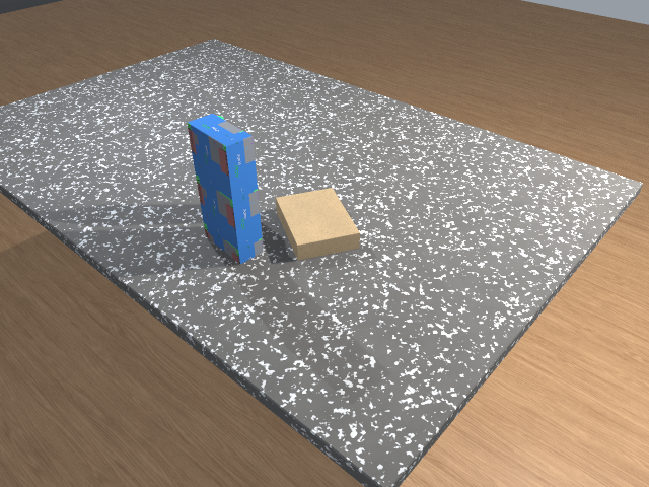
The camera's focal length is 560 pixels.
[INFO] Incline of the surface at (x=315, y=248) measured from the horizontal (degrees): 90
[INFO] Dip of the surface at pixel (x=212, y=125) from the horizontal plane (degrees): 0
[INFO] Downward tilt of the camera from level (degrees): 38
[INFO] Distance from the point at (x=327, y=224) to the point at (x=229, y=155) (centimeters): 25.3
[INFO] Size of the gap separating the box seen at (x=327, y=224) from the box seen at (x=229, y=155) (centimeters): 5.5
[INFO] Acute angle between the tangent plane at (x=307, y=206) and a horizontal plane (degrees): 0
